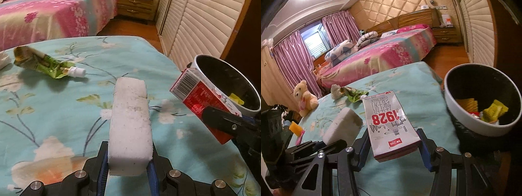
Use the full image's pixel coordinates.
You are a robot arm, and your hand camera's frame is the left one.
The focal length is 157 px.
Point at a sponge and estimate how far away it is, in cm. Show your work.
Location: (130, 125)
Endpoints: (110, 126), (150, 126)
Apparent span = 150 - 110 = 40 px
Actual span: about 2.8 cm
Depth = focal length * actual span / apparent span = 157 * 2.8 / 40 = 11.0 cm
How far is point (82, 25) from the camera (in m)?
0.80
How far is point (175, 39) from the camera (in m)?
1.11
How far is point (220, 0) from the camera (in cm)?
48.5
